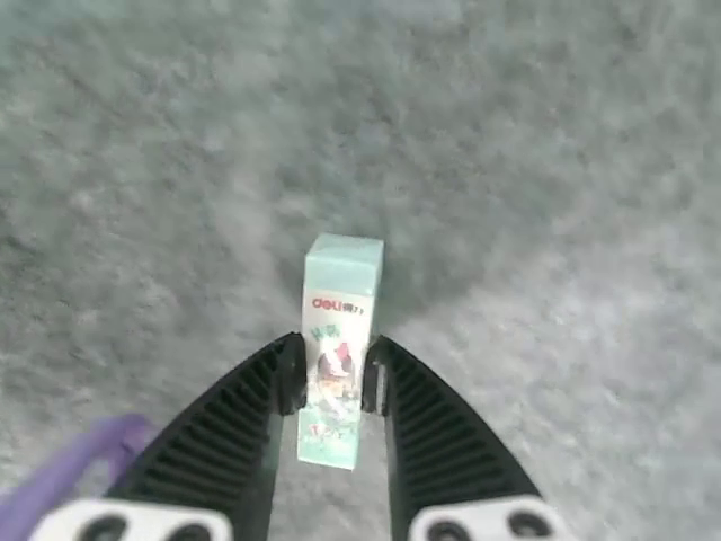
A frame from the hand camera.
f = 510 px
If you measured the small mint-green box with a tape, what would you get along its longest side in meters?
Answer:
The length of the small mint-green box is about 0.059 m.
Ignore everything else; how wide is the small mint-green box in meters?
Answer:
The physical width of the small mint-green box comes out to 0.015 m.
